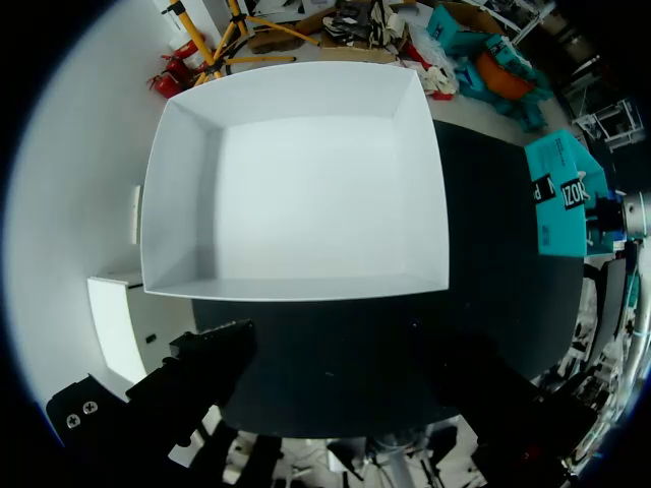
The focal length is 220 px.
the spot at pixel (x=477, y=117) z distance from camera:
106.6 cm.
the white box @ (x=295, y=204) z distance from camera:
34.1 cm.
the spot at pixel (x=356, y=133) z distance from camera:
33.9 cm.
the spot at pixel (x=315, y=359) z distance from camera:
34.5 cm.
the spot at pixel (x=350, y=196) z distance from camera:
34.1 cm.
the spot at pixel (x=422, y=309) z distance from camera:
34.6 cm.
